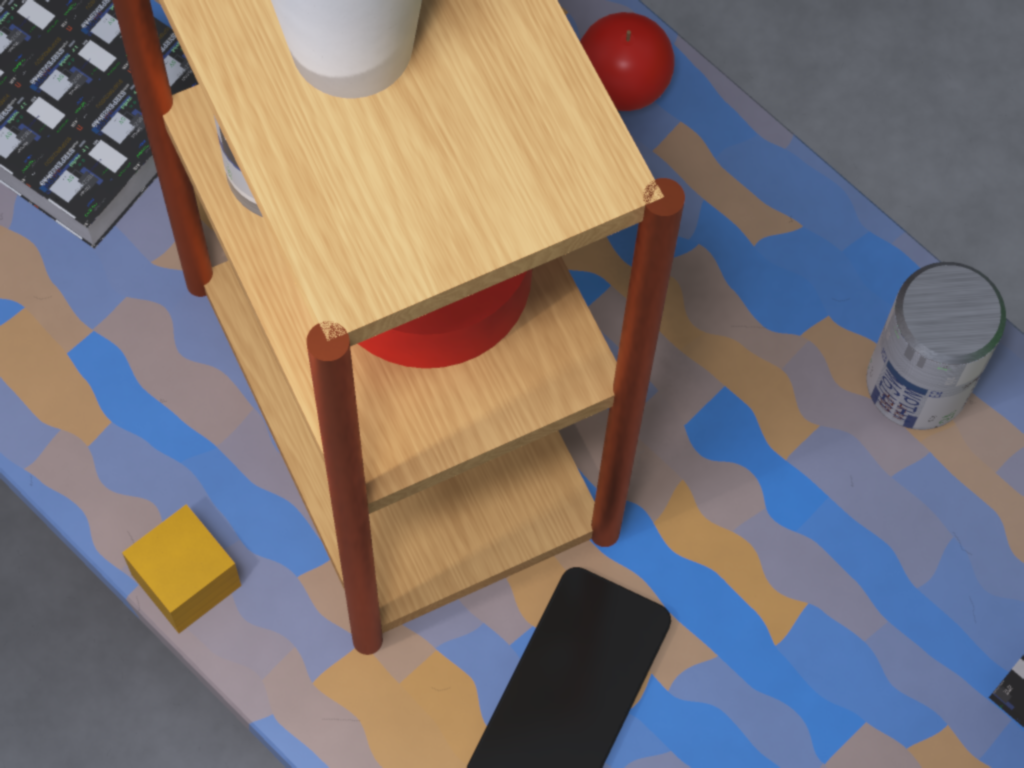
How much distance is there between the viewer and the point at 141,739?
2.444m

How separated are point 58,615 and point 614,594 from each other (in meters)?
1.066

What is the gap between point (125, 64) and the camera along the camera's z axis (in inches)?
64.85

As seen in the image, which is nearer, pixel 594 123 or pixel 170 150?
pixel 594 123

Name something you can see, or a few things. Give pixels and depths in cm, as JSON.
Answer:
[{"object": "cube", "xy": [182, 568], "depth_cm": 151.2}]

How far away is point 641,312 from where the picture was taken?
1216 millimetres

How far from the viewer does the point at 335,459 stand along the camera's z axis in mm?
1205

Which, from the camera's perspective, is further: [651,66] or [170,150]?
[651,66]

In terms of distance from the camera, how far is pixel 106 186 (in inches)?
63.63

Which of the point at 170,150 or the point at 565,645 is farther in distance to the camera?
the point at 565,645

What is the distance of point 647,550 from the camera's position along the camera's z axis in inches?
61.88

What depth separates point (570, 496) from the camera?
1.566 meters

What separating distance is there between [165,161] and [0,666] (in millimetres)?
1142

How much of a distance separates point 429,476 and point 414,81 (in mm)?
260

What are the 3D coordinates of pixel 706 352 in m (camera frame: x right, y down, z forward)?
(0.124, -0.020, 1.619)

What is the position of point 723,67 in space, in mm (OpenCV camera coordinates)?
(226, -339, 2713)

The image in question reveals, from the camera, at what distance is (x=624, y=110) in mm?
1658

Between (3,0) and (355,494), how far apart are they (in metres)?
0.568
